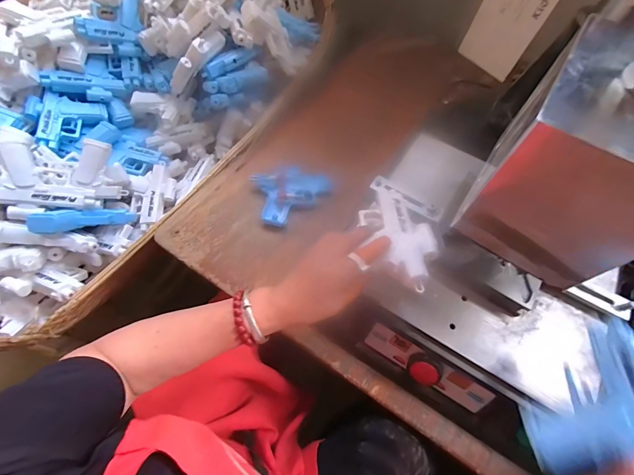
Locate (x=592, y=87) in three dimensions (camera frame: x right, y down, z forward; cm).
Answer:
(21.6, -11.7, 24.3)

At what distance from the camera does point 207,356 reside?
1.164ft

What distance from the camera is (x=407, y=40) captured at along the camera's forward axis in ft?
2.563

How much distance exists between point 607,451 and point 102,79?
0.969m

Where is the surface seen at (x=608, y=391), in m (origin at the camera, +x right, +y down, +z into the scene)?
(0.271, 0.143, 0.290)

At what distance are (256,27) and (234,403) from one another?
685mm

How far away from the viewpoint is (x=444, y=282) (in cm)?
42.9

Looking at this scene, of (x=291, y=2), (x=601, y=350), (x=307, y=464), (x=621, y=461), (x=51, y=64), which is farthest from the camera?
(x=291, y=2)

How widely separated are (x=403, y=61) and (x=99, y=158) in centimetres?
70.2

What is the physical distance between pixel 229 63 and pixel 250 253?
0.397 metres

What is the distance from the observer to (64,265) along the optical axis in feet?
1.817

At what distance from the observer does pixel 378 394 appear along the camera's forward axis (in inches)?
17.23

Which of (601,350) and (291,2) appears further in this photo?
(291,2)

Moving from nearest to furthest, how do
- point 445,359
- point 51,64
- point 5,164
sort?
point 445,359, point 5,164, point 51,64

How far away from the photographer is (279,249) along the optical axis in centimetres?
54.0

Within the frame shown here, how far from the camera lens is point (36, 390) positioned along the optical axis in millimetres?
271

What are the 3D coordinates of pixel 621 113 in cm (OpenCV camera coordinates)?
(22.9, -9.3, 23.4)

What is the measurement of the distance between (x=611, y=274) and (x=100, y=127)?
92.0 centimetres

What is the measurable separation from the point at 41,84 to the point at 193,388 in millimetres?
638

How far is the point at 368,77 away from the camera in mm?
764

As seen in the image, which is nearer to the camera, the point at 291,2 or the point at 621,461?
the point at 621,461

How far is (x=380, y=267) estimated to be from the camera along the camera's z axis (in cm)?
36.5

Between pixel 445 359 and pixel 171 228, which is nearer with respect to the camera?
pixel 445 359
